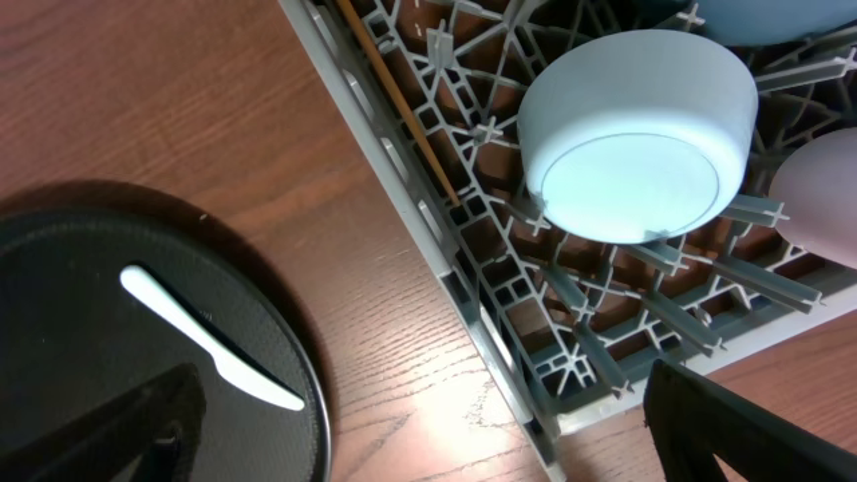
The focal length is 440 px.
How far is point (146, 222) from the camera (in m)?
0.322
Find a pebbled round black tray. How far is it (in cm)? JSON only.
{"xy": [87, 343], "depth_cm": 35.2}
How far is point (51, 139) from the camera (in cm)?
32.4
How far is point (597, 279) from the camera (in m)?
0.300
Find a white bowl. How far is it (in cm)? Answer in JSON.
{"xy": [640, 105], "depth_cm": 18.3}
